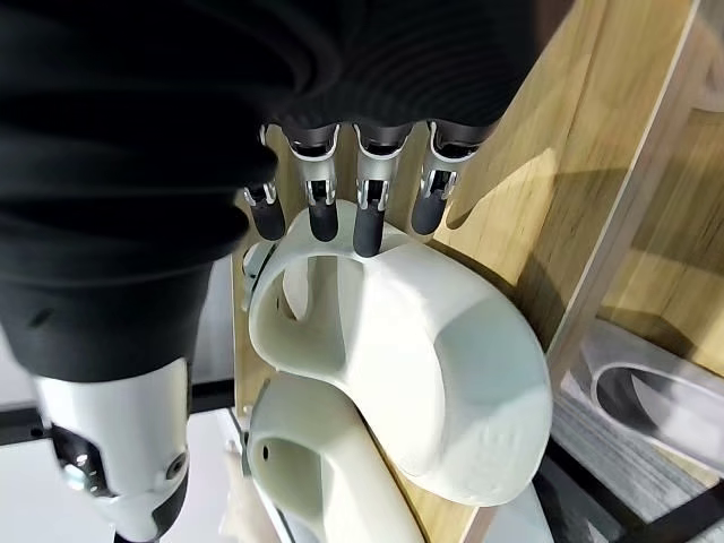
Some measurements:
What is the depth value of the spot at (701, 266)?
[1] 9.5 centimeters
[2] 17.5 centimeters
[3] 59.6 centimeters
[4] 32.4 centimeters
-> 4
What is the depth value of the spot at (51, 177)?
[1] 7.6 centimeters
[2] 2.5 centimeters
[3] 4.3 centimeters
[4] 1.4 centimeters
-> 3
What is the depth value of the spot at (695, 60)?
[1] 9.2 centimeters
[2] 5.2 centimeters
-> 1
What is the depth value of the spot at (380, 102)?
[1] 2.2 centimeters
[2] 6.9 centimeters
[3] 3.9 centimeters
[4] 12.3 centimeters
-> 2
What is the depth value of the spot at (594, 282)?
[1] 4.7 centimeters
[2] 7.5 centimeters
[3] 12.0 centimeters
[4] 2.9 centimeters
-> 3
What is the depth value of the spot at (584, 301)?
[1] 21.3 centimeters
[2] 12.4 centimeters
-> 2
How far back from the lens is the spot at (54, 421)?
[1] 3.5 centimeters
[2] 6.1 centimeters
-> 2
